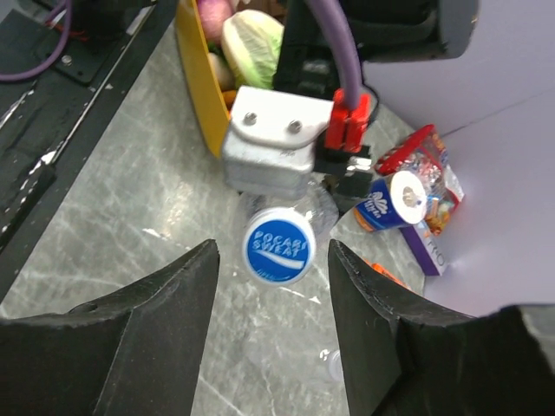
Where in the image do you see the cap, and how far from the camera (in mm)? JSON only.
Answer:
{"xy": [277, 246], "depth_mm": 133}

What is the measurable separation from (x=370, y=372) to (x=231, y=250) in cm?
47.5

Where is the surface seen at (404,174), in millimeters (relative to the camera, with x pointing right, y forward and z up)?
(230, 651, 60)

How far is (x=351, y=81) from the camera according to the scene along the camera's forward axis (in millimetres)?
127

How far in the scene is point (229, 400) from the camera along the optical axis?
1.595 ft

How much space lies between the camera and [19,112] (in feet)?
1.38

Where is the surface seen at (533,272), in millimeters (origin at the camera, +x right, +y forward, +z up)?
(460, 622, -123)

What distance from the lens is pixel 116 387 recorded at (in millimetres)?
65

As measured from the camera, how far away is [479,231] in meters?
0.74

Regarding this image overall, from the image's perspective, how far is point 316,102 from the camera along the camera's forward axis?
16.0 centimetres

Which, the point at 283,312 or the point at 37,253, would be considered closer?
the point at 37,253

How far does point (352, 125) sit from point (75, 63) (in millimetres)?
478

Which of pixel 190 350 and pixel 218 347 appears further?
pixel 218 347

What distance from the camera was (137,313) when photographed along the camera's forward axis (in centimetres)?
7.2

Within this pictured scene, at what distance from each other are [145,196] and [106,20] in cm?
24.8

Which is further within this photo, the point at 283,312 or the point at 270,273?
the point at 283,312

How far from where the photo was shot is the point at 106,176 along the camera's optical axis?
0.46m

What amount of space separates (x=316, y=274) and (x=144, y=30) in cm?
49.6
